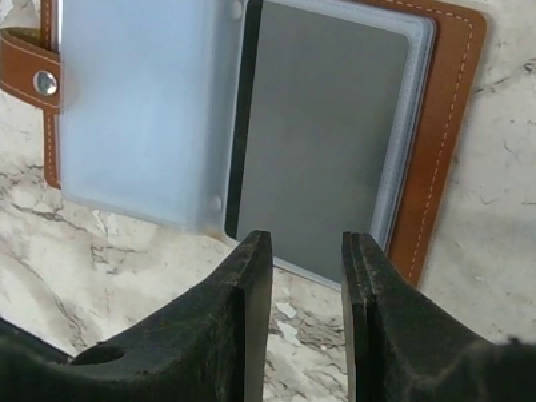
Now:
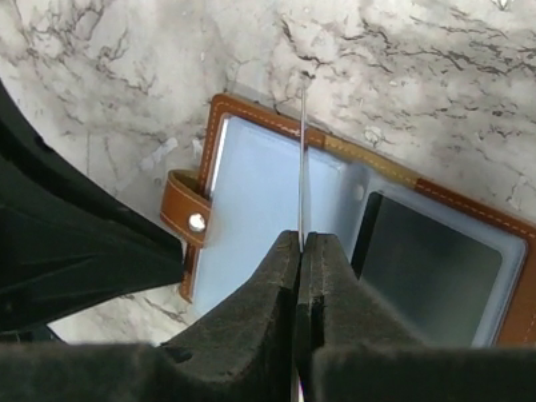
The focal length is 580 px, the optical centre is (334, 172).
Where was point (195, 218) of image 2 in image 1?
[43, 78]
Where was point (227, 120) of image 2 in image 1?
out of view
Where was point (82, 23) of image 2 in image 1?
out of view
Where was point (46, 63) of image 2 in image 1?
out of view
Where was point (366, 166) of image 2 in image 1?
out of view
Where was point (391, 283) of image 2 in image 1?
[287, 106]
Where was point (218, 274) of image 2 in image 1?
[83, 141]
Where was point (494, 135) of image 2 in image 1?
out of view
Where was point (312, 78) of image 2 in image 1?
out of view
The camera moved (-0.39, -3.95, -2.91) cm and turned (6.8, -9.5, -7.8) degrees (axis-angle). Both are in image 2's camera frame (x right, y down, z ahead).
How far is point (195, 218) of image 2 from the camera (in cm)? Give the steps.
Same point in image 1: (43, 78)
Lens distortion: small
With the camera's turn undone = (43, 78) rotated by (-6.8, 9.5, 7.8) degrees = (168, 122)
Disparity in y = 122 − 218 = -96 px
Pixels from centre = 122 − 172 = -50 px
Depth = (focal length × move down − pixels from centre × move ahead) ÷ disparity = (580 × (-3.95) − (-50) × (-2.91)) ÷ (-96) = (-2291 − 145.5) ÷ (-96) = -2436.5 ÷ (-96) = 25.4 cm
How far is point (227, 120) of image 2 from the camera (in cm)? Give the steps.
Same point in image 1: out of view, so can't triangulate
Depth ≈ 24.4 cm
